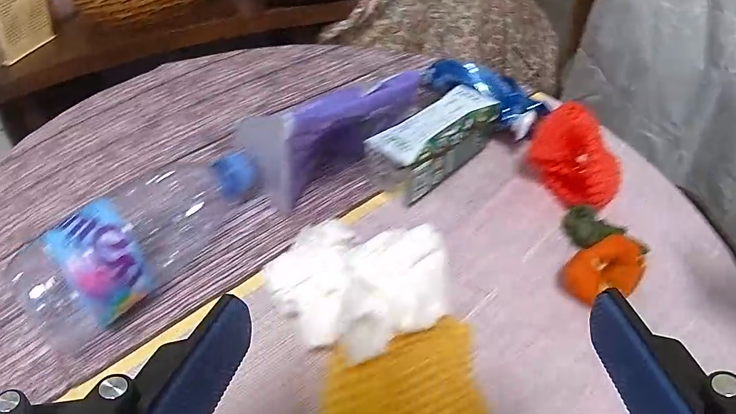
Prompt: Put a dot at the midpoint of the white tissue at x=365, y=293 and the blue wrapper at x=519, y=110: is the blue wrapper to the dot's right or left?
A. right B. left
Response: A.

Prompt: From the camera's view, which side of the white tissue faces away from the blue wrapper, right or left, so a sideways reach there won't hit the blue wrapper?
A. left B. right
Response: A.

